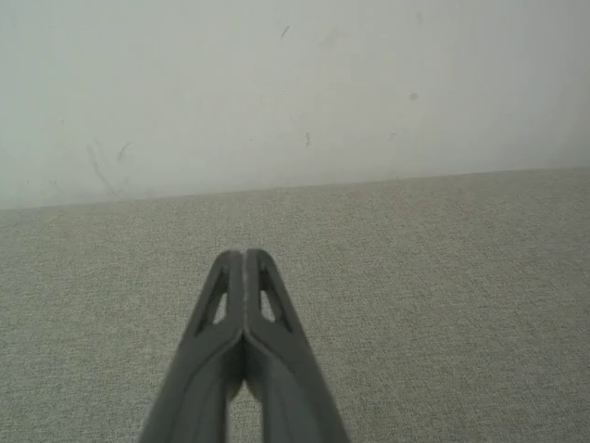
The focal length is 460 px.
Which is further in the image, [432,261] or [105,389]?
[432,261]

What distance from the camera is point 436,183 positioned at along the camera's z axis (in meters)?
0.45

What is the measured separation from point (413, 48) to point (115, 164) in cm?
37.8

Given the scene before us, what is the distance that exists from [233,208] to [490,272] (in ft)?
0.69

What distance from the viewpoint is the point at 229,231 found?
0.37m

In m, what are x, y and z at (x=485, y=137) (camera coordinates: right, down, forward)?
(0.240, -0.106, 0.590)

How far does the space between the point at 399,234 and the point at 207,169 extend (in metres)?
0.29

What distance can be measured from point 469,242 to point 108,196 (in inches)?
17.06

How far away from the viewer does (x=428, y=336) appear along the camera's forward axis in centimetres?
27.2

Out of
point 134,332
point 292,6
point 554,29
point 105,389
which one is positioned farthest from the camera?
point 554,29

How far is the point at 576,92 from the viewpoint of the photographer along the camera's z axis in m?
0.57

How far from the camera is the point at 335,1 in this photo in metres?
0.46

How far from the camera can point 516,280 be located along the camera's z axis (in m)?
0.32

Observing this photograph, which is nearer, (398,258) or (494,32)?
(398,258)

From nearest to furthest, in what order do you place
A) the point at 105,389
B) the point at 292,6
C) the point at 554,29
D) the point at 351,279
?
the point at 105,389 < the point at 351,279 < the point at 292,6 < the point at 554,29

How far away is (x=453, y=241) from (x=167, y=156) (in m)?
0.35

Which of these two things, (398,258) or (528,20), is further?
(528,20)

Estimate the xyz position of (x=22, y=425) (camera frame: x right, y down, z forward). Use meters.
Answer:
(-0.141, 0.106, 0.224)

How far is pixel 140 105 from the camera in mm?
502

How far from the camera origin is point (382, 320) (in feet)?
0.93

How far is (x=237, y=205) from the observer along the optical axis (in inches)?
16.14

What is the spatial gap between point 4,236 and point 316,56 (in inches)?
14.21

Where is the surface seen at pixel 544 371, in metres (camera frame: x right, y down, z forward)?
(0.133, 0.081, 0.255)
